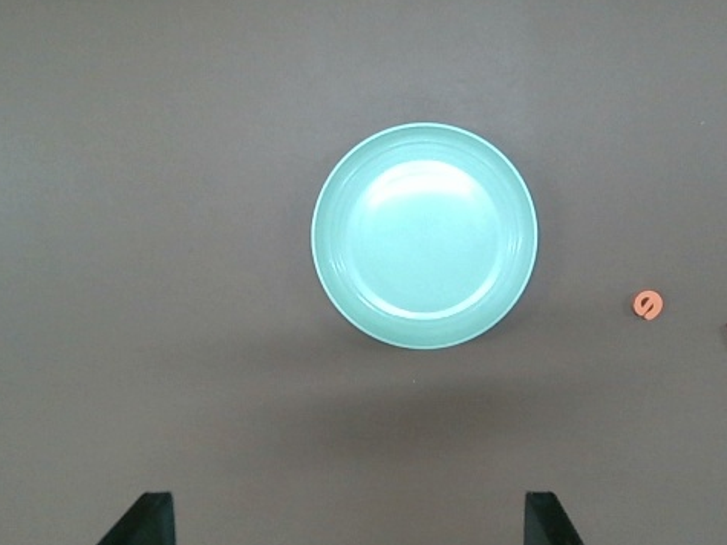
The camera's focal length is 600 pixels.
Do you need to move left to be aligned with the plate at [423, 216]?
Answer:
No.
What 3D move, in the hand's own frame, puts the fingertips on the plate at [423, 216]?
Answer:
41 millimetres right, then 87 millimetres up, then 382 millimetres forward.
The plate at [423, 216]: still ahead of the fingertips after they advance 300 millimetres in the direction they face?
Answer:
Yes.
